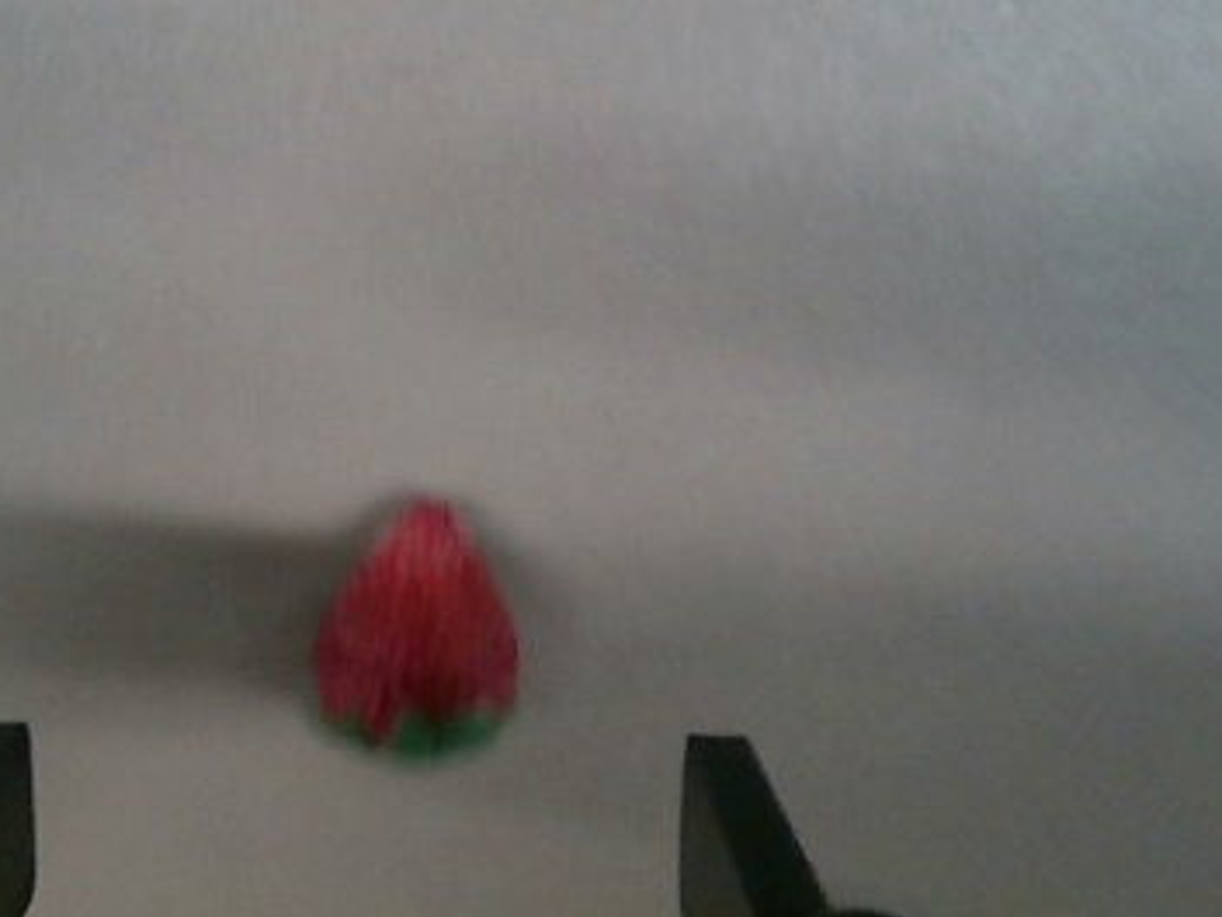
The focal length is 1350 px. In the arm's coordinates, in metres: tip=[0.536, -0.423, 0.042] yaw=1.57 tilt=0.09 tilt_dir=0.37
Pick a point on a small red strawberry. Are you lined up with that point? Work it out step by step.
Small red strawberry: pixel (418, 637)
Spot straight below the gripper: (365, 673)
Error right in the picture ≈ 0.008 m
Error up in the picture ≈ 0.006 m
Picture right, in the arm's axes = (cos(yaw), sin(yaw)) = (cos(1.57), sin(1.57)) = (0.001, 1.000)
Picture up, in the arm's axes = (-sin(yaw), cos(yaw)) = (-1.000, 0.001)
Move = error right · picture right + error up · picture up = 0.008 · (0.001, 1.000) + 0.006 · (-1.000, 0.001) = (-0.006, 0.008) m
Target = tip + move = (0.536, -0.423) + (-0.006, 0.008) = (0.530, -0.415) m
Length of the move = √((-0.006)² + 0.008²) = 0.010 m
Lined up (within 0.02 m)? 0.010 < 0.02, so yes
